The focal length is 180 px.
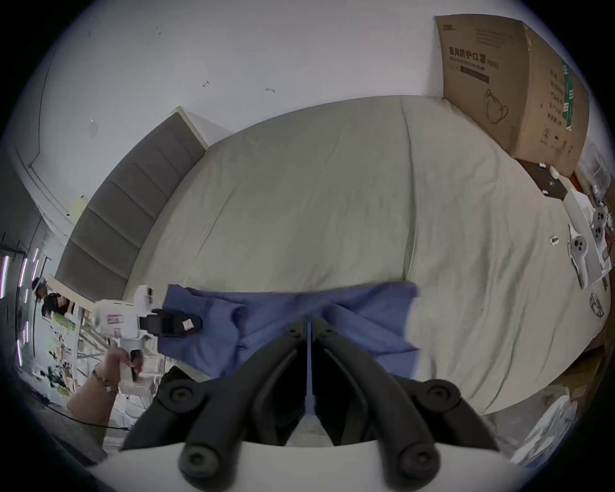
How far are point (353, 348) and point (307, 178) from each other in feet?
1.387

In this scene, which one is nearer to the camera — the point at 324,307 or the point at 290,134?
the point at 324,307

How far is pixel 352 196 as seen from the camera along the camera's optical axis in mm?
359

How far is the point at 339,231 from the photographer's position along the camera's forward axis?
1.069 ft

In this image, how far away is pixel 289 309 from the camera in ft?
0.884

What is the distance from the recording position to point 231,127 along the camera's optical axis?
3.106 ft

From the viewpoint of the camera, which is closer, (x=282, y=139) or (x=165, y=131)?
(x=282, y=139)

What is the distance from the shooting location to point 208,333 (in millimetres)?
289

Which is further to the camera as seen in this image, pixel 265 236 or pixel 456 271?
pixel 265 236

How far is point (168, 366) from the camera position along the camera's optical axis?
0.283 metres

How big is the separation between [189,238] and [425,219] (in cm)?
60.5

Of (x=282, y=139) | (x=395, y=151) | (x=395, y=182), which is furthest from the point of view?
(x=282, y=139)

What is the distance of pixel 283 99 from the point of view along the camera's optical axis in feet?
2.586

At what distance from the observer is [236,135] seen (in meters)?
0.901

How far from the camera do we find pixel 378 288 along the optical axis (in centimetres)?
24.8

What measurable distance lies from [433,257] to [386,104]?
29.46 inches

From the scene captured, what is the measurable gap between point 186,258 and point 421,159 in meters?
0.670

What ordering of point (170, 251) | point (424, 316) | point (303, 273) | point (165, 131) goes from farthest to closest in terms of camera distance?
point (165, 131) → point (170, 251) → point (303, 273) → point (424, 316)

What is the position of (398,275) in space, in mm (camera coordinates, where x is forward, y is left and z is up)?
(251, -138, -44)

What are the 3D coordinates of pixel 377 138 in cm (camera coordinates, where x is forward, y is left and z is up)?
(45.3, -20.6, 31.7)

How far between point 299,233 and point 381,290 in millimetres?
186

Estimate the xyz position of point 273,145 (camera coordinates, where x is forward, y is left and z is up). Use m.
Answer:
(0.621, 0.131, 0.385)

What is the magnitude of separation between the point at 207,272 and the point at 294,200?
0.261m
